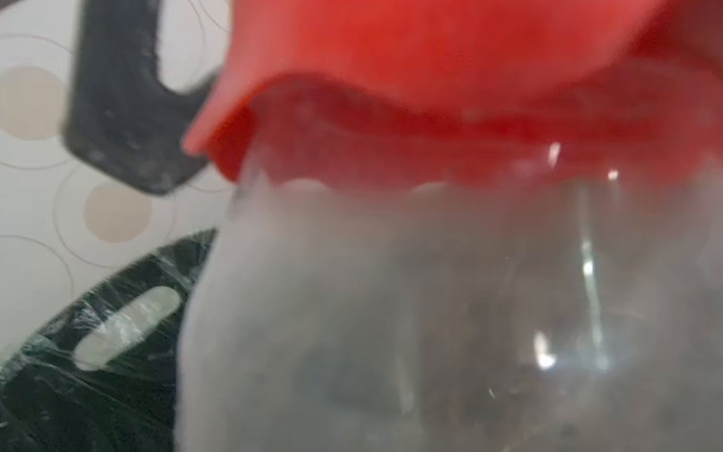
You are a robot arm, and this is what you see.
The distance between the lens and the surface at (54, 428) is 14 inches.
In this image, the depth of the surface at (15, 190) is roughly 21 inches.
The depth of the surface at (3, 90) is 20 inches.
